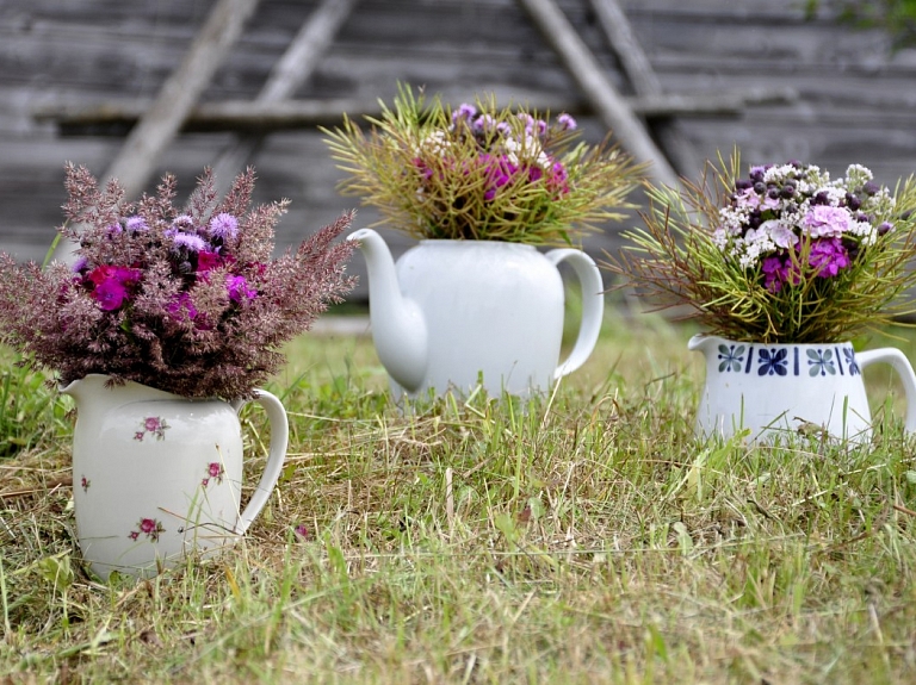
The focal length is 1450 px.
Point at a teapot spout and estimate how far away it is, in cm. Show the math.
Location: (392, 315)
Endpoints: (366, 229), (415, 391)
Size in the image = sqrt((415 - 366)^2 + (391 - 229)^2) = 169 px
Real size: about 14.5 cm
Depth = focal length * real size / size in the image = 1450 * 14.5 / 169 = 124.4 cm
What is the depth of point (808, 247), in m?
1.107
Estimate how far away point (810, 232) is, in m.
1.120
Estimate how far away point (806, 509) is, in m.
1.049
